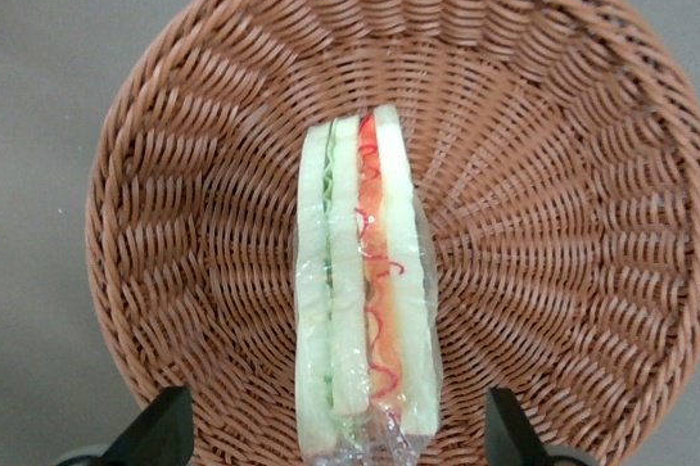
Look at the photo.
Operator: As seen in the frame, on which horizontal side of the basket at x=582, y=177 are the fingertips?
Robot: left
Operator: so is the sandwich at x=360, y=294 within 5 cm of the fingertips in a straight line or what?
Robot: Yes.
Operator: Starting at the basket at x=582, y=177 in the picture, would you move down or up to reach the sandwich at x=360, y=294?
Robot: down
